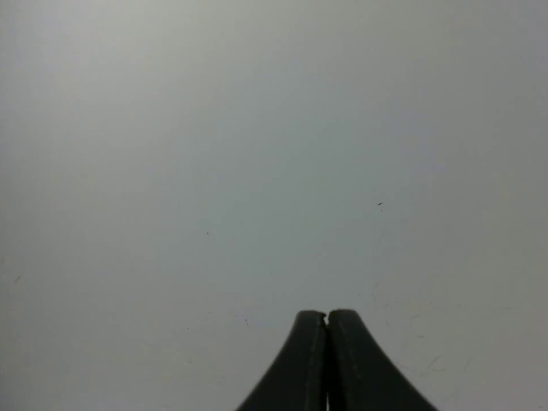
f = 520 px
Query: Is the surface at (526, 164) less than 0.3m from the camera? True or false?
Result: false
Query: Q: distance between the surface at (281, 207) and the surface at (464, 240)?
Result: 0.202m
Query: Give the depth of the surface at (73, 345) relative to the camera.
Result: 0.706m
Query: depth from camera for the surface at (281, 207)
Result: 0.586m
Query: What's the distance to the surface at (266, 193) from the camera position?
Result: 0.590m
